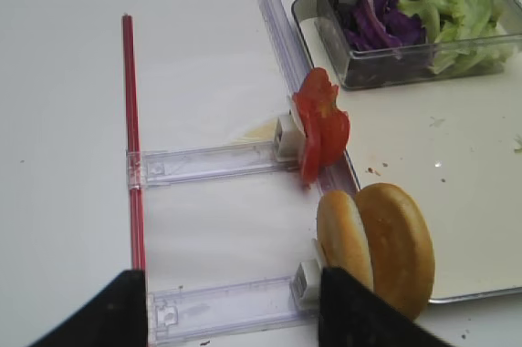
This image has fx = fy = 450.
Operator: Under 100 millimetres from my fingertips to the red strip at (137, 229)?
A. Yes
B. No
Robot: B.
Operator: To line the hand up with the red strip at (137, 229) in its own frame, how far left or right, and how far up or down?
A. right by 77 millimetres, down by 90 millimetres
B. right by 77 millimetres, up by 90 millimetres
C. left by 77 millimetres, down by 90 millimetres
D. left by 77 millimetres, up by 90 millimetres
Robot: C.
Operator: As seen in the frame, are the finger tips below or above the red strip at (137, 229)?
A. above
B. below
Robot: B.
